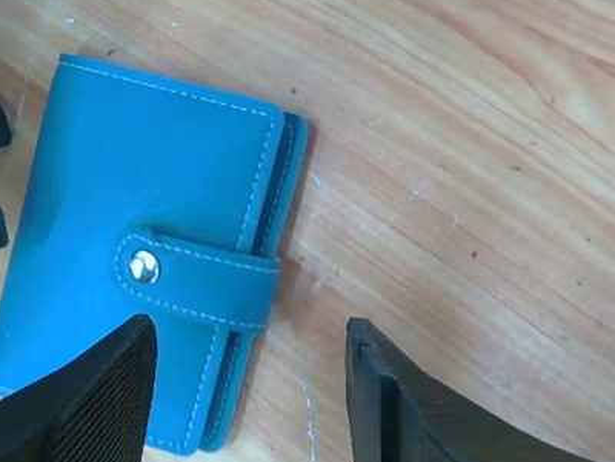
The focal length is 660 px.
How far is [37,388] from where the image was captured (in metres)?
0.098

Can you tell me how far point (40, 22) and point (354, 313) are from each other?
13.6 cm

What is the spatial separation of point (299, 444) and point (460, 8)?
135 millimetres

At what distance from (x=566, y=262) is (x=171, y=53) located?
0.430 feet

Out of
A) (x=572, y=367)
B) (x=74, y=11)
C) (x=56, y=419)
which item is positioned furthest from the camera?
(x=74, y=11)

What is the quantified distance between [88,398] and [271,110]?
0.358ft

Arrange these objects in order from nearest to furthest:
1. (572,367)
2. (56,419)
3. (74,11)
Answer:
(56,419), (572,367), (74,11)

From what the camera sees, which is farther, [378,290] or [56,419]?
[378,290]

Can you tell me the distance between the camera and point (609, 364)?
0.605 feet

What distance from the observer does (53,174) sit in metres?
0.194

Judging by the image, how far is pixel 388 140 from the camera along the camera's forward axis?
0.193 metres

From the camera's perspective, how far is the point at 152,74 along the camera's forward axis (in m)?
0.190

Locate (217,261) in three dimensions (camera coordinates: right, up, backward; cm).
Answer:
(-2.5, -0.8, -18.1)

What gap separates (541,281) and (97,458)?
0.438ft

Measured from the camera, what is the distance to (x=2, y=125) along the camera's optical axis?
209 millimetres

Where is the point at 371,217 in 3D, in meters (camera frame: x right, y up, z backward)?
(0.018, 0.004, -0.194)

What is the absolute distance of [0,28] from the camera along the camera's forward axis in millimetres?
212

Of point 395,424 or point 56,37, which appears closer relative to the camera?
point 395,424

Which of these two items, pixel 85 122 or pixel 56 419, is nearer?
pixel 56 419

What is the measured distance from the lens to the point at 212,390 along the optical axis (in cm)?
18.8

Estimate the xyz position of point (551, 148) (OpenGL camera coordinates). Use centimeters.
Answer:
(6.7, 2.3, -18.6)

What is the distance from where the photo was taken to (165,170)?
18.7cm
